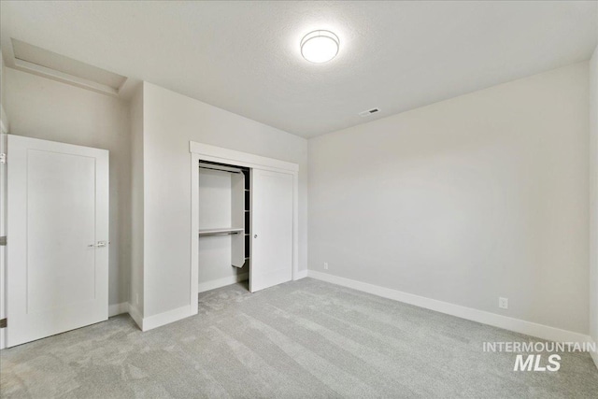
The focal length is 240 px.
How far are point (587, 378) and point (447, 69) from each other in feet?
9.81

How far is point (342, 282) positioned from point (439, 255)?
1705 millimetres

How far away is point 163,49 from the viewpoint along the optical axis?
2.22 m

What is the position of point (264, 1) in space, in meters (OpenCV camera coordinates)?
(-0.24, -1.41, 1.70)

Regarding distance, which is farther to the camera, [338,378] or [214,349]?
[214,349]

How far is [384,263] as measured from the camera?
379 cm

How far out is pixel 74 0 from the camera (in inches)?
67.1

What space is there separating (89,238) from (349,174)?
3.81 metres

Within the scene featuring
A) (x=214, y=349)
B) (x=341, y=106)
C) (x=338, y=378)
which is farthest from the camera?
(x=341, y=106)

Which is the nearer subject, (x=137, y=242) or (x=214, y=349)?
(x=214, y=349)

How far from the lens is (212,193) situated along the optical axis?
167 inches

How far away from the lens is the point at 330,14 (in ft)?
5.92

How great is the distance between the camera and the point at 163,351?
90.2 inches

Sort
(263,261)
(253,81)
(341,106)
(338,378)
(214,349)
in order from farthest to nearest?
(263,261) > (341,106) > (253,81) > (214,349) > (338,378)

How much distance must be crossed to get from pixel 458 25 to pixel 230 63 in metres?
2.04

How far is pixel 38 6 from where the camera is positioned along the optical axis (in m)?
1.75

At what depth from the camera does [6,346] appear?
2.31 meters

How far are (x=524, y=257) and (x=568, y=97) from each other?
1728 millimetres

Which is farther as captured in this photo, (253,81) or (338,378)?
(253,81)

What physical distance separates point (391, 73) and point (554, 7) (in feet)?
3.95

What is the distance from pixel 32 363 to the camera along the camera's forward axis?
2.10 meters

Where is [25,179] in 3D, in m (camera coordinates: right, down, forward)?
(-2.81, -0.20, 2.45)

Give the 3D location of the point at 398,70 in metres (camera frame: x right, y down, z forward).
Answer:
(1.06, -1.37, 2.53)
